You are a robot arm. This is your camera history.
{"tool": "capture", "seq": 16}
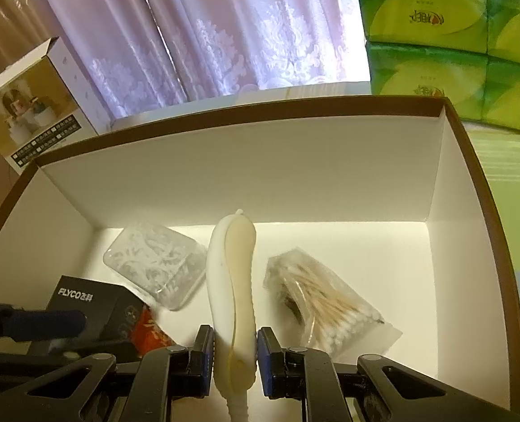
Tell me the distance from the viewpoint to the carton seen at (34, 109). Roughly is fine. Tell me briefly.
About 34 centimetres from the camera.
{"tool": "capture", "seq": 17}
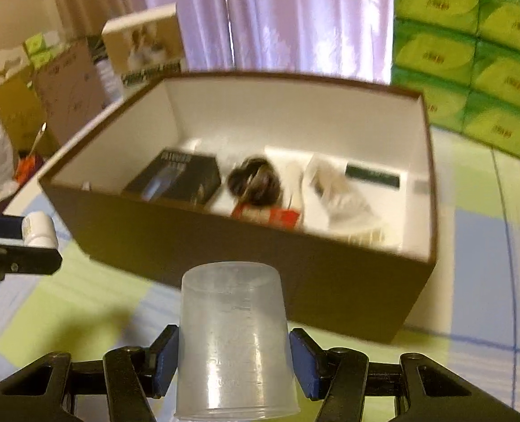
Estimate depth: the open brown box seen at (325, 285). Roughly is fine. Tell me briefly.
22 centimetres, roughly.
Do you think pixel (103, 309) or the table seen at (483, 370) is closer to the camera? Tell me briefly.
I'd say the table seen at (483, 370).
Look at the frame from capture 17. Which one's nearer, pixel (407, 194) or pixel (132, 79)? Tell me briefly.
That would be pixel (407, 194).
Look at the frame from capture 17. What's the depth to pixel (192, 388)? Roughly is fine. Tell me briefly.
11 centimetres or so.
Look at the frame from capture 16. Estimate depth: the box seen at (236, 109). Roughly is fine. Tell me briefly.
The camera is 21 centimetres from the box seen at (236, 109).
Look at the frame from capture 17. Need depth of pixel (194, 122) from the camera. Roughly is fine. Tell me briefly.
47 centimetres, roughly.
